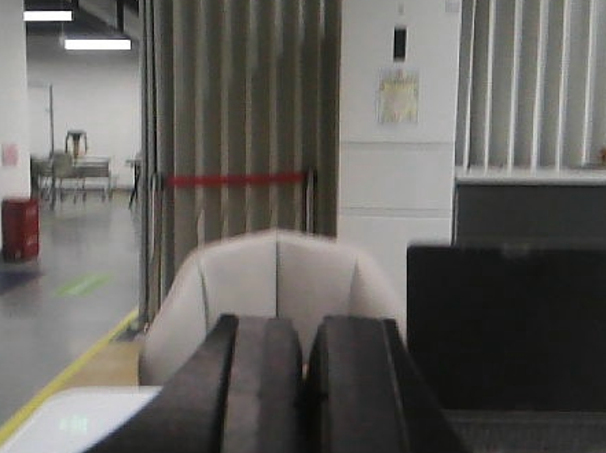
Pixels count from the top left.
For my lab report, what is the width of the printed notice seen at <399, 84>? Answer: 20.2 centimetres.
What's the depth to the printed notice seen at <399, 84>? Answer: 343.2 centimetres.
